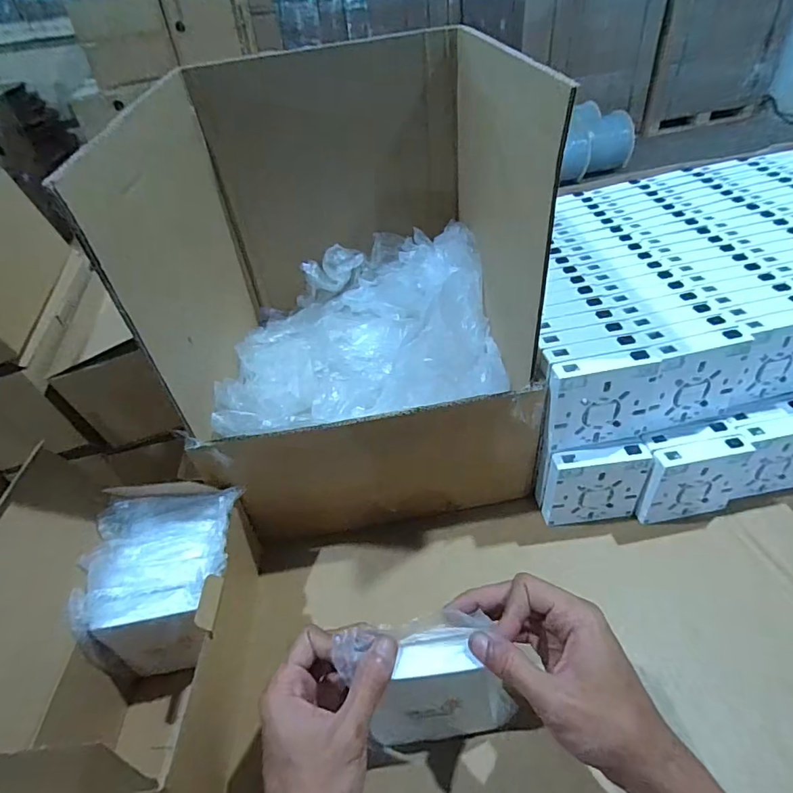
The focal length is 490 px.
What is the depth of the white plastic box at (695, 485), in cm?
45.9
